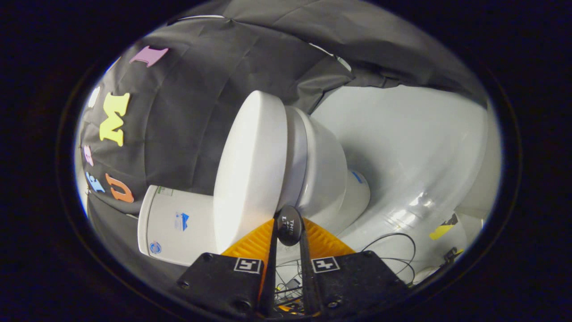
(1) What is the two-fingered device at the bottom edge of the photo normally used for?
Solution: Gripping and picking up objects
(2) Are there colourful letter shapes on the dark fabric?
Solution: Yes, there are
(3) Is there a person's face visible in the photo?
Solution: No, there isn't
(4) Camera distance of the point near 402,147? Answer in a sentence.
Solution: The point near 402,147 lies at roughly 417 mm from the camera.
(5) Point 307,85 is how far from the camera? Answer in a sentence.
Solution: From the viewpoint of this photo, point 307,85 is 821 mm away.
